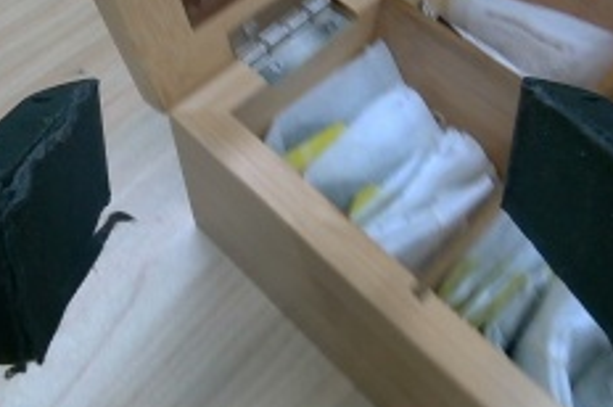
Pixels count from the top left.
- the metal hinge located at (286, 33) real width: 0.02 m
